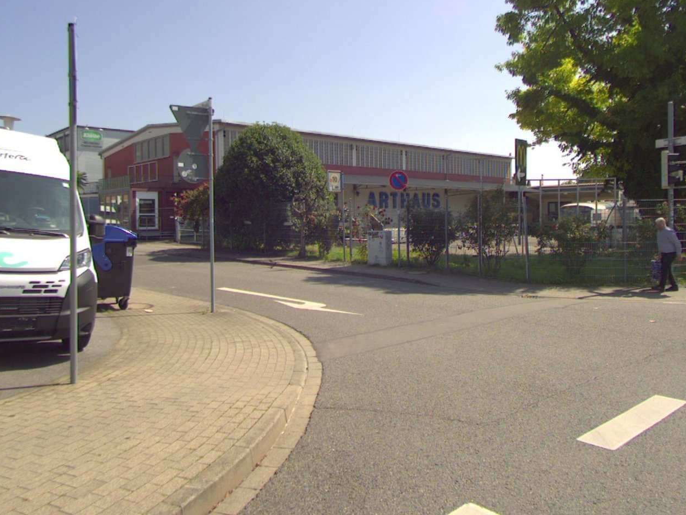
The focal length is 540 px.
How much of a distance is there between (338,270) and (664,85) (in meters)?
11.3

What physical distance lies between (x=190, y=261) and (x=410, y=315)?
13249 millimetres

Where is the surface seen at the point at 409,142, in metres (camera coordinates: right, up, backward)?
(5.94, 10.04, -49.08)

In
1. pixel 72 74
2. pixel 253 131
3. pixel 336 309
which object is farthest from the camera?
pixel 253 131

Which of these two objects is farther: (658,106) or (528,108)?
(528,108)

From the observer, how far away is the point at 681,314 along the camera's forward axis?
947cm

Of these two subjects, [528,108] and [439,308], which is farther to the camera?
[528,108]

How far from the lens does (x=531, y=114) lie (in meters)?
24.5

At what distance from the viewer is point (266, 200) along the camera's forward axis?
22.2 meters

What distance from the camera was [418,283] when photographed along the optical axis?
14.3 m

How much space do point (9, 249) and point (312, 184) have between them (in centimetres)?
1751

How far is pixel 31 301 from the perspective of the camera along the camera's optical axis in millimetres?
5420

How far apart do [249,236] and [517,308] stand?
15094 millimetres

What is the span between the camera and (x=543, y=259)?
1747 centimetres

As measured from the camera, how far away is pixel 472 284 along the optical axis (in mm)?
14175

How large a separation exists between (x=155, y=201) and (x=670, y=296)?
31464mm

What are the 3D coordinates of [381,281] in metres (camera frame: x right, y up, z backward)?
(1.00, -0.60, -14.64)

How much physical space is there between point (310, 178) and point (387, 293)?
11.3 metres

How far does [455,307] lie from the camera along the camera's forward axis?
10078 mm

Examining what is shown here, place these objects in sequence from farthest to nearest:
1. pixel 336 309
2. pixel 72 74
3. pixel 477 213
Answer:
pixel 477 213
pixel 336 309
pixel 72 74

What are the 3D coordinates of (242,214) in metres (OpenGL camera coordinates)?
(-4.42, 1.81, -23.55)

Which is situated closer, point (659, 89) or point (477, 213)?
point (477, 213)

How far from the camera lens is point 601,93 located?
25605 millimetres
